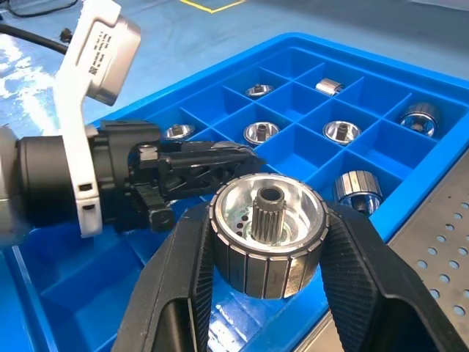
The width across the ribbed silver roller at pixel (269, 220) works out to 3.0cm.
